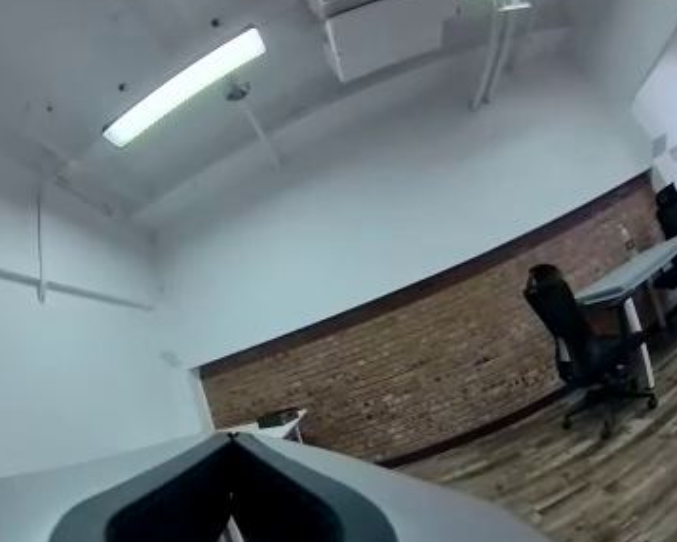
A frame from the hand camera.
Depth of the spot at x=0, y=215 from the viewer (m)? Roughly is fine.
0.9 meters
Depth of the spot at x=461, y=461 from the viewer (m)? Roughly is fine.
1.8 meters
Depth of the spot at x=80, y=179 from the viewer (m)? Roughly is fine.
1.7 meters
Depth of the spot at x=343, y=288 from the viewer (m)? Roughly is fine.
2.3 meters
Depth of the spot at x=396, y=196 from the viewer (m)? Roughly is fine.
2.4 meters
